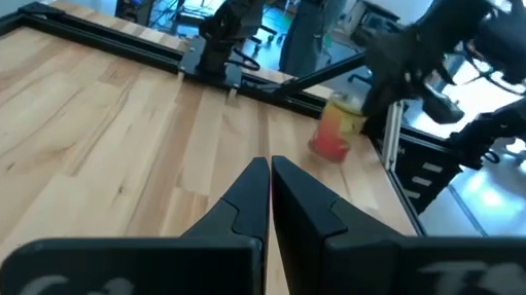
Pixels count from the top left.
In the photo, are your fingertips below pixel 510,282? no
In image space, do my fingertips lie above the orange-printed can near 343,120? no
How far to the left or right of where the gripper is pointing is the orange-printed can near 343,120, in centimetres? 15.6 centimetres right
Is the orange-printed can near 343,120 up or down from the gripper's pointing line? down
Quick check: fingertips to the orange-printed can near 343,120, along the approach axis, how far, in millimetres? 398 millimetres
